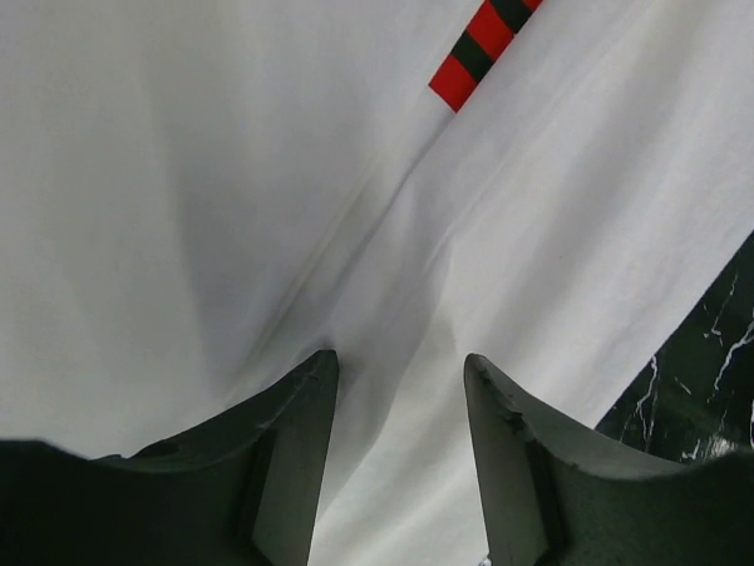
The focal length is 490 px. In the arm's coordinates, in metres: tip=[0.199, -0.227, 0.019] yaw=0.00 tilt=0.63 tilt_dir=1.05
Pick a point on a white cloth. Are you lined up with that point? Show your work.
White cloth: at (241, 187)
Spot straight below the gripper: (381, 349)
Error right in the image ≈ -0.040 m
Error up in the image ≈ 0.053 m
Image right, in the arm's axes = (cos(yaw), sin(yaw)) = (cos(0.00), sin(0.00)) = (1.000, 0.000)
Image up, in the arm's axes = (-sin(yaw), cos(yaw)) = (0.000, 1.000)
Move = error right × image right + error up × image up = -0.040 × (1.000, 0.000) + 0.053 × (0.000, 1.000) = (-0.040, 0.053) m
Target = tip + move = (0.199, -0.227) + (-0.040, 0.053) = (0.159, -0.174) m
Length of the move = √((-0.040)² + 0.053²) = 0.066 m
Lined up (within 0.02 m)? 0.066 ≥ 0.02, so no
